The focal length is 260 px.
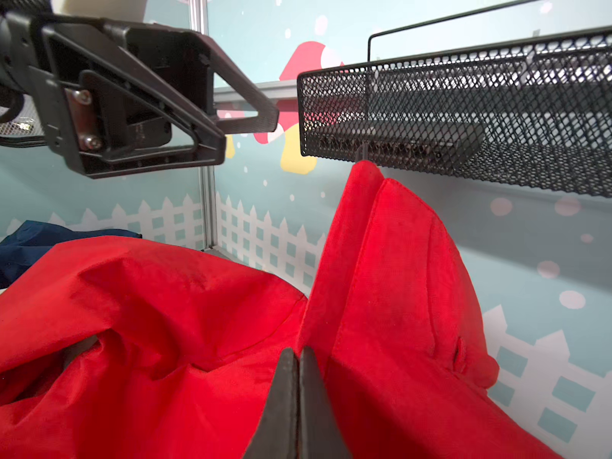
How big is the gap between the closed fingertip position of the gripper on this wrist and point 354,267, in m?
0.041

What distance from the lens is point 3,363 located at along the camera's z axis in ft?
0.618

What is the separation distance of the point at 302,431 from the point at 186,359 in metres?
0.246

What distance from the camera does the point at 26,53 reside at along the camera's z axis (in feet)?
0.427

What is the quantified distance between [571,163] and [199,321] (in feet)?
1.055

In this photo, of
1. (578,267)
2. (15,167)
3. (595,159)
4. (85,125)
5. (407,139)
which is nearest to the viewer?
(85,125)

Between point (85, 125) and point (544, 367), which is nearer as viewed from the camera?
point (85, 125)

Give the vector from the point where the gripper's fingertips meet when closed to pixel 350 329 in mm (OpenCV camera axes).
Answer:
(20, -11, 7)

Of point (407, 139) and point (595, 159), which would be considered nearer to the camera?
point (595, 159)

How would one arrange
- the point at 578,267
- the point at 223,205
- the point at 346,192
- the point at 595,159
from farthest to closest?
the point at 223,205 → the point at 578,267 → the point at 595,159 → the point at 346,192

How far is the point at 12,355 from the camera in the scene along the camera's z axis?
19.1cm

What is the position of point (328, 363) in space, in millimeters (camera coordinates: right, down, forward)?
(8, 45, 95)

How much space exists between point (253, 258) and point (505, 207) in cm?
58.3

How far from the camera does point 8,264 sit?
378 mm

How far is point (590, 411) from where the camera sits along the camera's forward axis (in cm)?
32.3

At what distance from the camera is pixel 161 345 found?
0.250 meters

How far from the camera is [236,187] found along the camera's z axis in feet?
2.368

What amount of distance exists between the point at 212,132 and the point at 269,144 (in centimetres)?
49.1

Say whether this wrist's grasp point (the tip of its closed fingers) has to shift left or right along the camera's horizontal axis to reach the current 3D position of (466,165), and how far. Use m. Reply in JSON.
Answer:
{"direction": "right", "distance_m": 0.129}

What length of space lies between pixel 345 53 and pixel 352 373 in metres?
0.474

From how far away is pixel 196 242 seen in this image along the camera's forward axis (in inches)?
32.74

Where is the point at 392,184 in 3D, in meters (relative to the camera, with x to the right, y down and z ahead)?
(0.042, -0.021, 0.125)

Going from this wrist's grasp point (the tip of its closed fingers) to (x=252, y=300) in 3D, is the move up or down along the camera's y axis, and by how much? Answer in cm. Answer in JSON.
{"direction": "down", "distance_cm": 2.8}

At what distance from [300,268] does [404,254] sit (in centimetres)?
49.7

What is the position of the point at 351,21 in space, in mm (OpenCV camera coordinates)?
(74, -320, 417)

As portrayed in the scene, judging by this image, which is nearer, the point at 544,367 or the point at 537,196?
the point at 537,196

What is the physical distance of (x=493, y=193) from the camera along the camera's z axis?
34.1 cm
